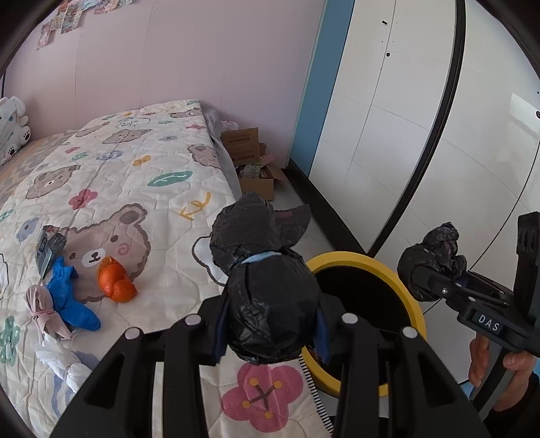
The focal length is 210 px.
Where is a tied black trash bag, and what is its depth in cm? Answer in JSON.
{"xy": [272, 289], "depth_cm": 8.8}
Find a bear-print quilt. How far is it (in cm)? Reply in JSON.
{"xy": [135, 189], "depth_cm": 38.3}
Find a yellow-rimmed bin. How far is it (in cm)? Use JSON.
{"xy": [370, 291], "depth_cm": 39.0}
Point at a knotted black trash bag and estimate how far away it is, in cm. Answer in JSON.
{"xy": [435, 253], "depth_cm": 15.0}
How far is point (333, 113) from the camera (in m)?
1.064
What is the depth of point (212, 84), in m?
1.157
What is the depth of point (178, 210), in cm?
35.1
